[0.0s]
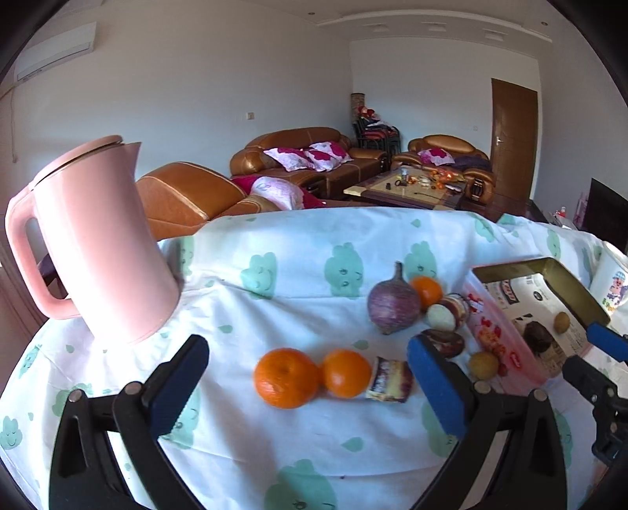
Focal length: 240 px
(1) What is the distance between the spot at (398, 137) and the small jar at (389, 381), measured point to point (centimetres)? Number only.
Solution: 451.2
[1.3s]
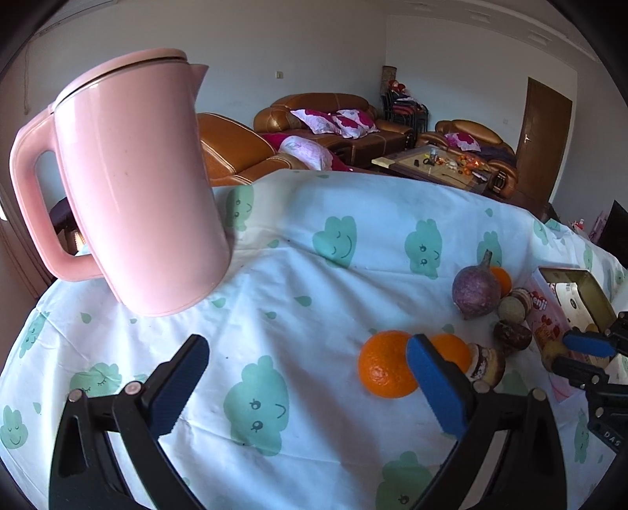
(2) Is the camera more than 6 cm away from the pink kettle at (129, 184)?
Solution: Yes
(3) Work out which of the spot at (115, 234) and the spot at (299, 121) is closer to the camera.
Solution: spot at (115, 234)
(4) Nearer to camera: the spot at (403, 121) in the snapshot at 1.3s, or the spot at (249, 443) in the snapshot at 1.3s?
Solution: spot at (249, 443) in the snapshot at 1.3s
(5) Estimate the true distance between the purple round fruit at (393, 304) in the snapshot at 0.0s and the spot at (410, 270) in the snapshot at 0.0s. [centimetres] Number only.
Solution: 9.0
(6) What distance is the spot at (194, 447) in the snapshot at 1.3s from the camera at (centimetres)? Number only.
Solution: 10.8
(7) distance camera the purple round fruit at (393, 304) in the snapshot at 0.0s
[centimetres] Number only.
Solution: 19.4
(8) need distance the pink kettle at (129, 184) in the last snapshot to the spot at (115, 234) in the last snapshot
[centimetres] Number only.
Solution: 4.2
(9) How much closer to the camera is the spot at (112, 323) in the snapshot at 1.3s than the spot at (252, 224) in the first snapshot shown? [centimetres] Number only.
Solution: 12.2
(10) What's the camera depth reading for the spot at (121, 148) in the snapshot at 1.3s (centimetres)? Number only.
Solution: 10.6
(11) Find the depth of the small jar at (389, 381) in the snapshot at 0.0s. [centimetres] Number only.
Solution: 14.5
